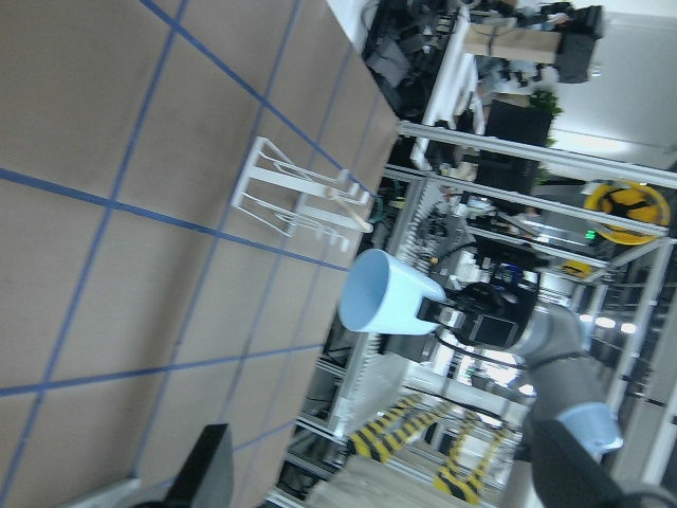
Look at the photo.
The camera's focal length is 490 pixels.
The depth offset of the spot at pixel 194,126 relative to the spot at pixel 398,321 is 221 millimetres.
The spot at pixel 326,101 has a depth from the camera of 1050 millimetres.
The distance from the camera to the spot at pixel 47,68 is 490 millimetres.
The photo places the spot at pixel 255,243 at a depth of 959 millimetres.
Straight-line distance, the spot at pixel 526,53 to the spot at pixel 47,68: 2076 millimetres.
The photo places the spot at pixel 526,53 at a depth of 2116 millimetres.
